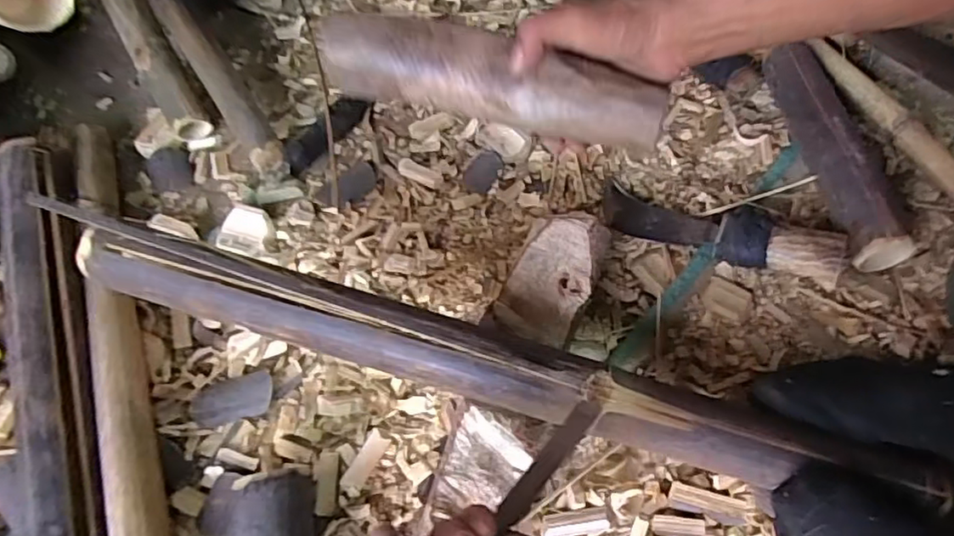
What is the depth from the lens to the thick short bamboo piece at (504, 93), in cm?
44.2
